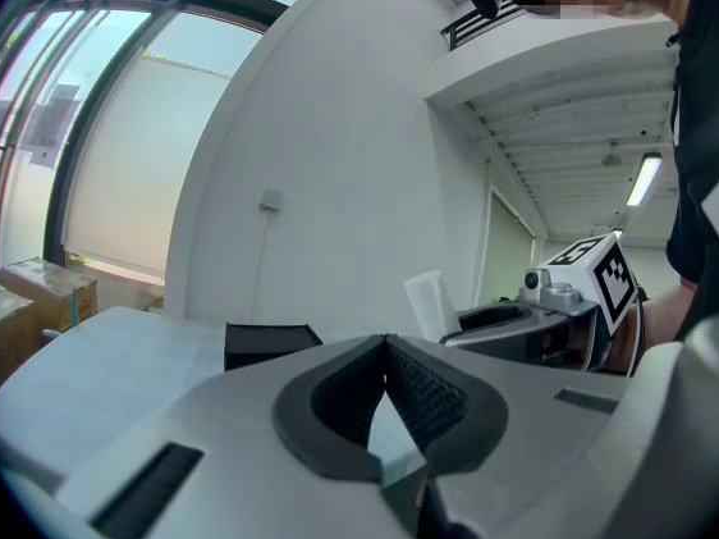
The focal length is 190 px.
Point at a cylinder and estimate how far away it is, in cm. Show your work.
Pixel: (427, 302)
Opposite edges: (414, 313), (450, 301)
Span in the image = √((450 - 414)² + (313 - 301)²) = 38 px
True span ≈ 3.0 cm
Distance = focal length · true span / span in the image = 190 · 3.0 / 38 = 15.0 cm
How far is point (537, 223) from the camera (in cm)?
316.0
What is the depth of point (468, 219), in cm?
178.5
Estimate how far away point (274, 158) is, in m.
0.773
